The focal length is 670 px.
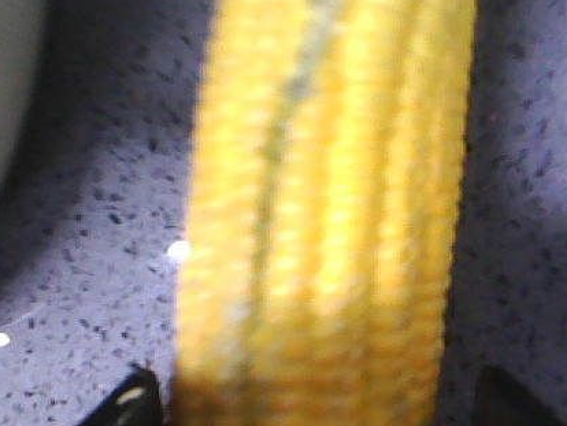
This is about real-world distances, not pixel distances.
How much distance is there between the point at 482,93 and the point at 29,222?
106 millimetres

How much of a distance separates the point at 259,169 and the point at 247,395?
0.108ft

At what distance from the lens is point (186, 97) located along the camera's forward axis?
0.478ft

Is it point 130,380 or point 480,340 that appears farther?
point 480,340

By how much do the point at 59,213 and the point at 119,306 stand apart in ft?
0.08

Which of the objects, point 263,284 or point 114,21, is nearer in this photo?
point 263,284

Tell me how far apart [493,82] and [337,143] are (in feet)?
0.17

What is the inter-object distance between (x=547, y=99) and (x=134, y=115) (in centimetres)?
8.6

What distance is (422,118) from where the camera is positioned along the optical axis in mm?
99

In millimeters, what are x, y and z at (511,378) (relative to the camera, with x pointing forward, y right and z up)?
(106, 37, -27)

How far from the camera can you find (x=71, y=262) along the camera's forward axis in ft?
0.52

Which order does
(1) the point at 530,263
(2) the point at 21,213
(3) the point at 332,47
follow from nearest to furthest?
1. (3) the point at 332,47
2. (1) the point at 530,263
3. (2) the point at 21,213

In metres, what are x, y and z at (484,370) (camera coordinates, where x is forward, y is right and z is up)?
(0.111, 0.034, -0.027)

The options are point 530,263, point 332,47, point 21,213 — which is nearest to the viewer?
point 332,47

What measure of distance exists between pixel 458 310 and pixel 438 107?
0.170 ft

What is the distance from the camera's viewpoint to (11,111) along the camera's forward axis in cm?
14.2

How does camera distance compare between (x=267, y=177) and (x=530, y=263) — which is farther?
(x=530, y=263)

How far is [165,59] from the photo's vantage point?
0.15 m

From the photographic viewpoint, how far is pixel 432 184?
0.333 feet

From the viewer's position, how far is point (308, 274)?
0.10 meters

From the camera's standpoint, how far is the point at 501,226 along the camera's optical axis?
13.2 centimetres

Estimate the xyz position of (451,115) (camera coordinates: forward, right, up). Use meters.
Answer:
(0.103, 0.026, 0.015)

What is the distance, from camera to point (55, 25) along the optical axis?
0.15 meters
